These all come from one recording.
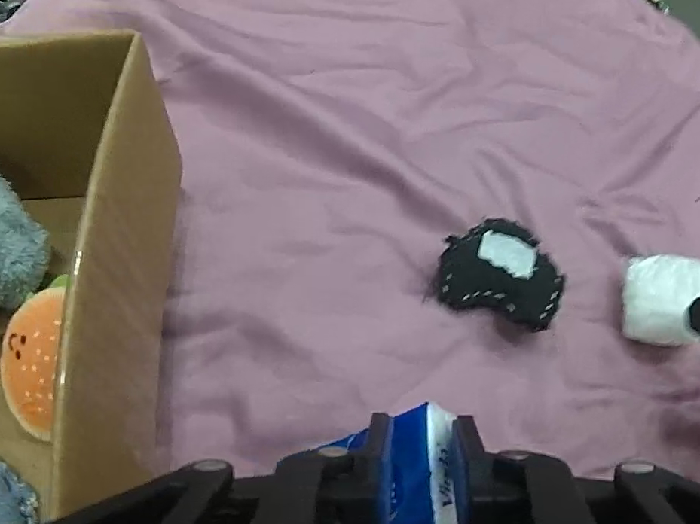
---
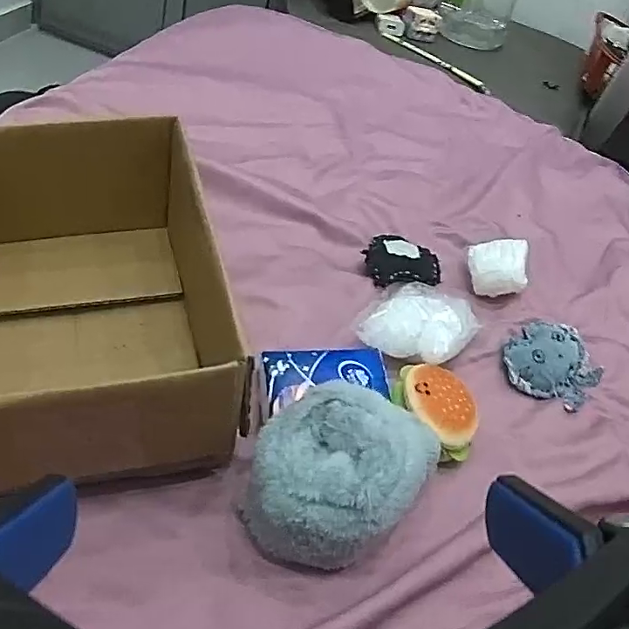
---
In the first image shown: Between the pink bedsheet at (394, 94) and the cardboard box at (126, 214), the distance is 18.2 cm.
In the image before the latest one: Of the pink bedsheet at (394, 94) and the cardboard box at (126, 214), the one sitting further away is the pink bedsheet.
